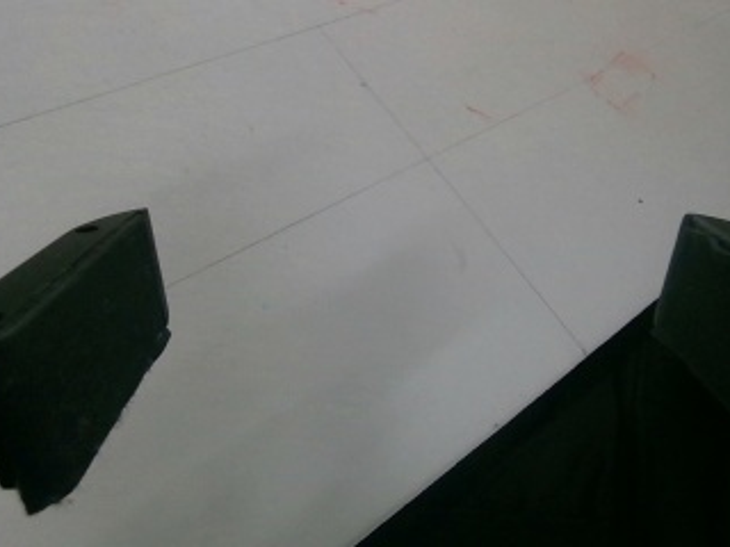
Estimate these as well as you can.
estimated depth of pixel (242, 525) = 15.1 centimeters
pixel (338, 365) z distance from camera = 17.7 centimeters
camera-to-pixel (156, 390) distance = 16.4 centimeters
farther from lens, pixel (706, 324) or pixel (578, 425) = pixel (578, 425)
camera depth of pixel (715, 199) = 24.3 centimeters
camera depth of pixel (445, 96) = 24.2 centimeters
